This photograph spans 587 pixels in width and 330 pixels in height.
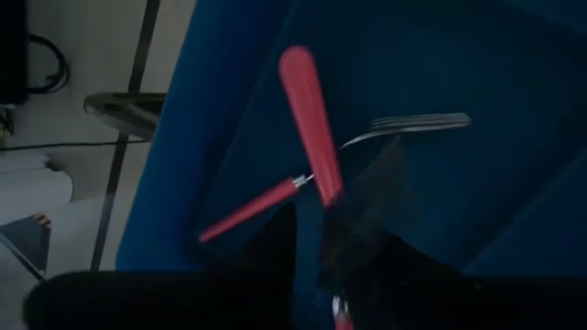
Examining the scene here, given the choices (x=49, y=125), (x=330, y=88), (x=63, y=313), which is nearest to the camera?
(x=63, y=313)

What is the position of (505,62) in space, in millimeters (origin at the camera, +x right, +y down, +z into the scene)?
(101, -50, 141)

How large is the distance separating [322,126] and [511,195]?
10.3 centimetres

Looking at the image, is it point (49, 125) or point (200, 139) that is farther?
point (49, 125)

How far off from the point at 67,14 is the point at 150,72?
0.607m

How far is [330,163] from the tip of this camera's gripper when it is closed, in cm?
5.5

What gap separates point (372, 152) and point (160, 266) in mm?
162

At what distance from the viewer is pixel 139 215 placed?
6.90 inches

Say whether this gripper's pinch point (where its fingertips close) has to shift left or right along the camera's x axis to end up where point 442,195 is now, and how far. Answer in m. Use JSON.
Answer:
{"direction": "right", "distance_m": 0.071}

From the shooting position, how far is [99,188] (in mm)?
1642

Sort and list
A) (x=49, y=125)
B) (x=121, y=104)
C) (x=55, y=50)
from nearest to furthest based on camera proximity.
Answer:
(x=121, y=104)
(x=55, y=50)
(x=49, y=125)

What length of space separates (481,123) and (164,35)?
4.519 ft

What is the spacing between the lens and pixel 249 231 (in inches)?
8.48

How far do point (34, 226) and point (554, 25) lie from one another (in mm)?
2697

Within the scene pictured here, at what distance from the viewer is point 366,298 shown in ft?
0.246

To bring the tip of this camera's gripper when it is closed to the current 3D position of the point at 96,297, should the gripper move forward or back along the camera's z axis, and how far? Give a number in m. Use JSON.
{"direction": "back", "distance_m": 0.074}

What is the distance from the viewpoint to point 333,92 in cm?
17.6

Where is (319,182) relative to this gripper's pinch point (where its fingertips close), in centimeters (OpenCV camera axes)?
(0.3, -1.1, 5.5)

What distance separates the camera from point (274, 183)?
20.3cm

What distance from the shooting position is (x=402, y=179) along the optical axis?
0.169 m

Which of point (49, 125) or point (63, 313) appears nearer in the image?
point (63, 313)

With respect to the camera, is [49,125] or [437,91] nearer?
[437,91]

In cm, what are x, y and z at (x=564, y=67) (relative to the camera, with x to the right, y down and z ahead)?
(12.2, -4.5, 13.3)

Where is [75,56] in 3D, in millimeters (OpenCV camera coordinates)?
(-1116, -566, 1491)

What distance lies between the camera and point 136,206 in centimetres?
16.8

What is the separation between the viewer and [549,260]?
15.0cm

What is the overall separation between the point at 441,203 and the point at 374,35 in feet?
0.328
